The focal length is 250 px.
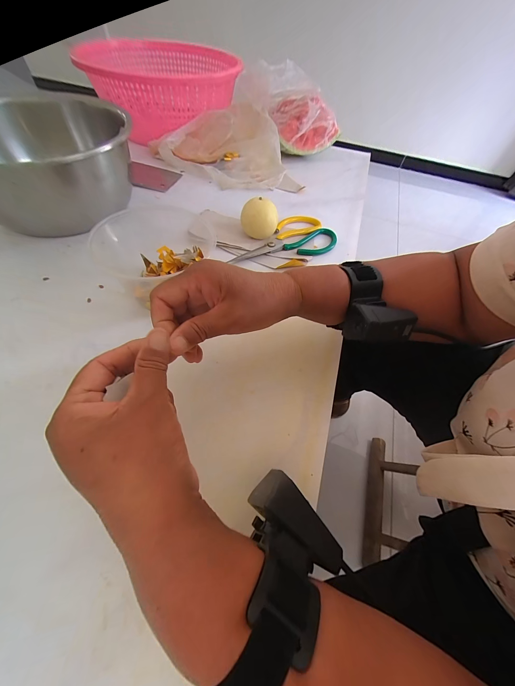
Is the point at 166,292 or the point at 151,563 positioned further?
the point at 166,292

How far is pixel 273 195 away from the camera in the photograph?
499mm

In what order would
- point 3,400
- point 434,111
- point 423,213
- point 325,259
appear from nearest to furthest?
point 3,400 < point 325,259 < point 434,111 < point 423,213

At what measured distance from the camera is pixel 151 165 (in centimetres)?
51.5

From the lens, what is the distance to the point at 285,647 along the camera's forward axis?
4.40 inches

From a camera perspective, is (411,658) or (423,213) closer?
(411,658)

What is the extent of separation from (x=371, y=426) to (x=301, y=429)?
532 mm

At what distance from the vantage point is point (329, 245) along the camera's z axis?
0.43 metres

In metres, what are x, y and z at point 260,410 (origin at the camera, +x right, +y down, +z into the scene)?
(0.003, 0.074, 0.269)

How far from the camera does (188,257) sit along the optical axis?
0.989 ft

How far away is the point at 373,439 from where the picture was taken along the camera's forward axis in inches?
26.19

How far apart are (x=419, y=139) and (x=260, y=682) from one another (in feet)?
5.22

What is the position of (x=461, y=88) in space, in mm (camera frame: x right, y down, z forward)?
(827, -1033, 992)

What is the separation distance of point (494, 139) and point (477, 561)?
178.3cm

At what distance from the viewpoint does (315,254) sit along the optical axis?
0.41 m

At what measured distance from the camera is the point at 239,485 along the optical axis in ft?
0.75

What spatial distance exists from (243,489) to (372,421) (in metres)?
0.58

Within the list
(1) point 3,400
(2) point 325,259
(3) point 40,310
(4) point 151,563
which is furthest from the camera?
(2) point 325,259

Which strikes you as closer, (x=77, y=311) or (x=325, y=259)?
(x=77, y=311)

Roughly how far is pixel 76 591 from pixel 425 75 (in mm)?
1569

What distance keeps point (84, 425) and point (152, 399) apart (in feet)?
0.12

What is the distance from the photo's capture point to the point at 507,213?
4.117ft

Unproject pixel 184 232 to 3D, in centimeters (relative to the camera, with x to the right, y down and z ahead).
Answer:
(-12.3, -18.7, 41.3)
